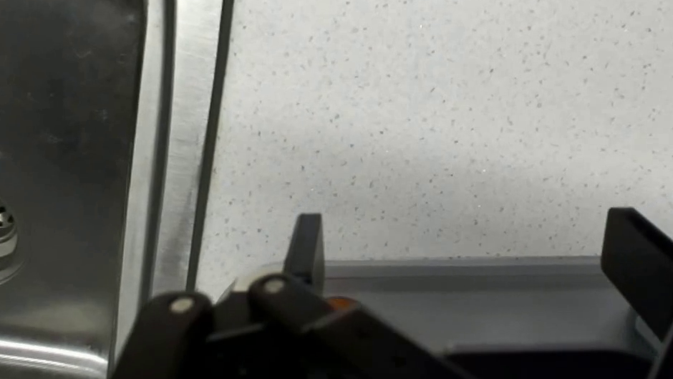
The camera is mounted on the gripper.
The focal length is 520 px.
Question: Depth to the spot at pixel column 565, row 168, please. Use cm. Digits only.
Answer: 35.6

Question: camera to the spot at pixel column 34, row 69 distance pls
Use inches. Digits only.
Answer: 17.7

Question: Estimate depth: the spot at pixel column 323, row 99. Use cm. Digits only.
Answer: 33.6

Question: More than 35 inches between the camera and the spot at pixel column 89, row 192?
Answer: no

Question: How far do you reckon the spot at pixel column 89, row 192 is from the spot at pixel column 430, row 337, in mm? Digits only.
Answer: 328

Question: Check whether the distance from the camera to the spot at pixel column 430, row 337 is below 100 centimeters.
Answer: yes

